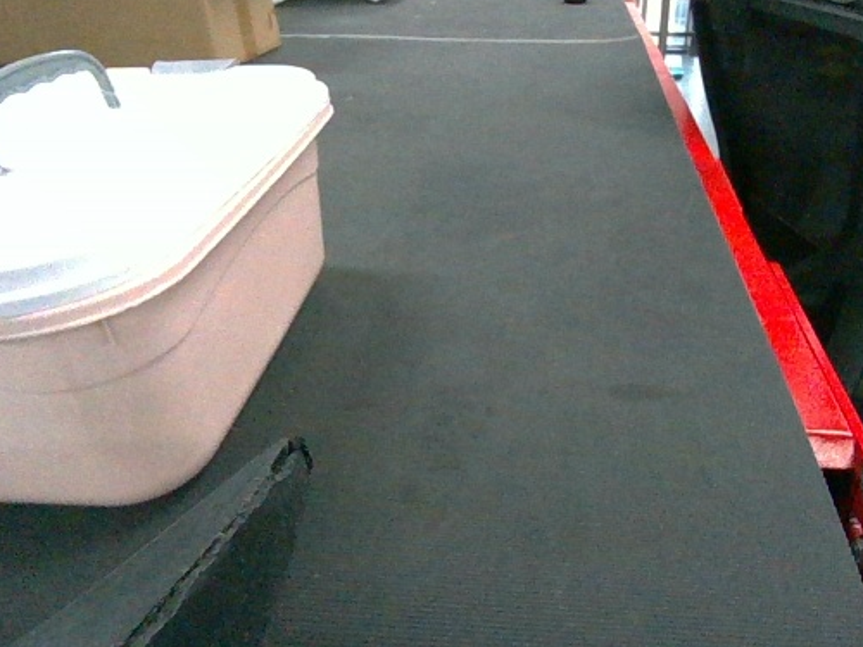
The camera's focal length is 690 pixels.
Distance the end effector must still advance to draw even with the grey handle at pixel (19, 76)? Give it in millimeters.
Roughly 297 mm ahead of the tips.
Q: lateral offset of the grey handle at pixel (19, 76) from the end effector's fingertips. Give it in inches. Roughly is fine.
Should be 11 in to the left.
